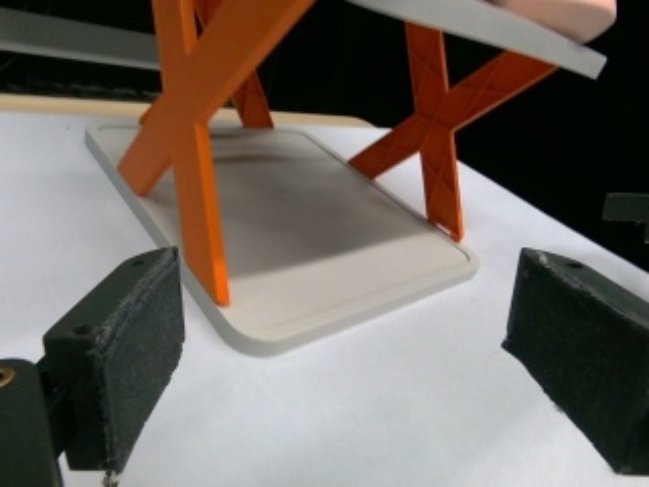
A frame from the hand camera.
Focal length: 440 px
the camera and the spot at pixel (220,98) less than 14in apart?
yes
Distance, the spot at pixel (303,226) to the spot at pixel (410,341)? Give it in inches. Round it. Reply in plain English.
The 3D distance between the spot at pixel (303,226) and the spot at pixel (410,341) comes to 4in.
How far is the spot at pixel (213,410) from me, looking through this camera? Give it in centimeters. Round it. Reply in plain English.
The camera is separated from the spot at pixel (213,410) by 19cm.
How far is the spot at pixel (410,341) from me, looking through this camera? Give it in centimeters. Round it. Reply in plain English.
The camera sees the spot at pixel (410,341) at a depth of 27cm.
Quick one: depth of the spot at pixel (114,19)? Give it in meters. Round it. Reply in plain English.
From the viewpoint of this photo, the spot at pixel (114,19) is 1.87m away.
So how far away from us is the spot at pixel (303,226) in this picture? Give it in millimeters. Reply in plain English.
The spot at pixel (303,226) sits 325mm from the camera.
